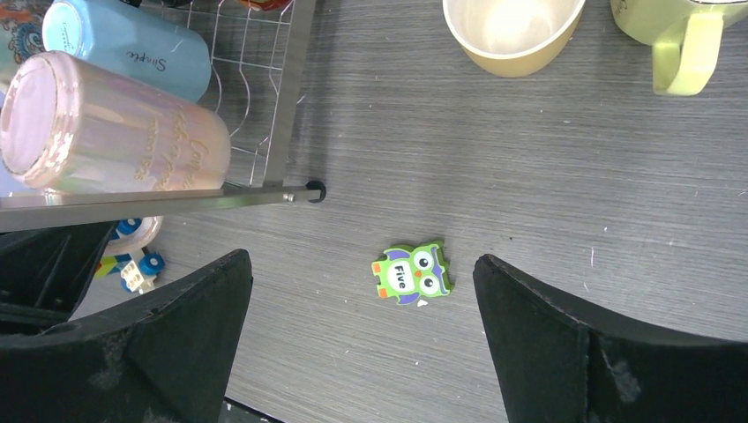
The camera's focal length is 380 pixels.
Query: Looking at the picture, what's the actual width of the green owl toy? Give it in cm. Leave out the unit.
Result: 6.7
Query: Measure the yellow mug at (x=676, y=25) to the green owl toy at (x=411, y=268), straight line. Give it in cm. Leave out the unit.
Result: 24.9
